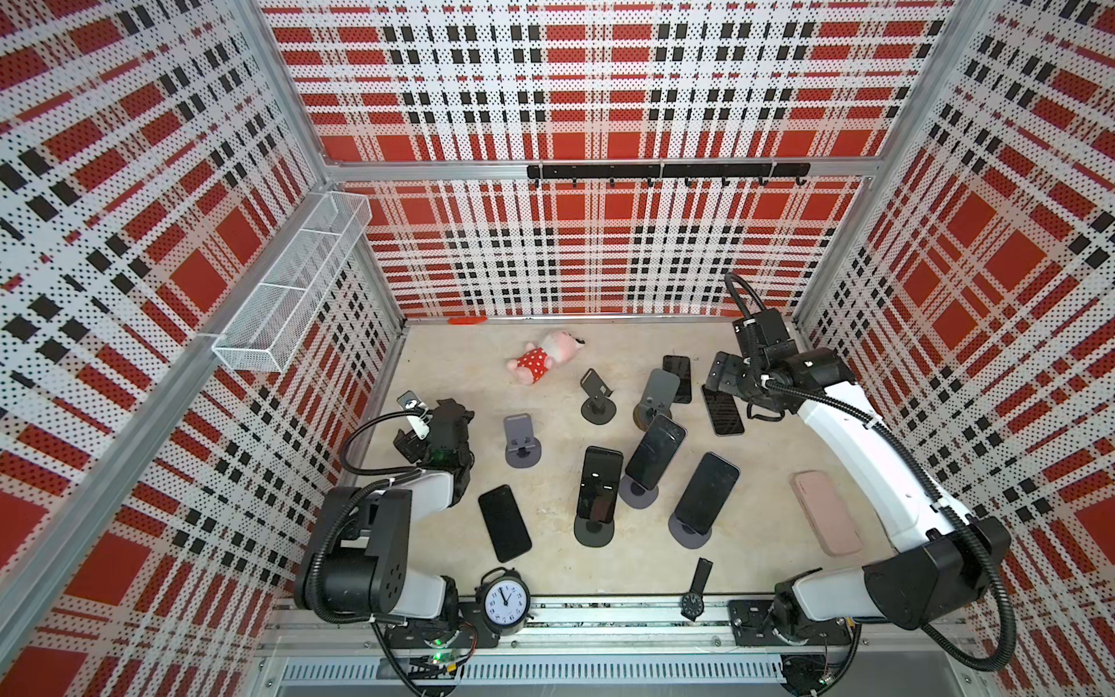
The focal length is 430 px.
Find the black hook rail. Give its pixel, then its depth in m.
(611, 172), 0.901 m
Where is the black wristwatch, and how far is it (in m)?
(691, 606), 0.765 m
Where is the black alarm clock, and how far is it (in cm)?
(503, 594), 75.3 cm
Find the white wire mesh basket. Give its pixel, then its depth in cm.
(263, 339), 68.7 cm
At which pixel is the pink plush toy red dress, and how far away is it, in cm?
(559, 348), 108.1 cm
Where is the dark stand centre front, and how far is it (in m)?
(589, 532), 0.854 m
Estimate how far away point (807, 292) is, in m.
1.193
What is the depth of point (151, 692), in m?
0.555
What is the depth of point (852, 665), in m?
0.692
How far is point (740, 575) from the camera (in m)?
0.816
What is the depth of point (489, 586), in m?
0.751
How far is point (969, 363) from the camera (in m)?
0.736
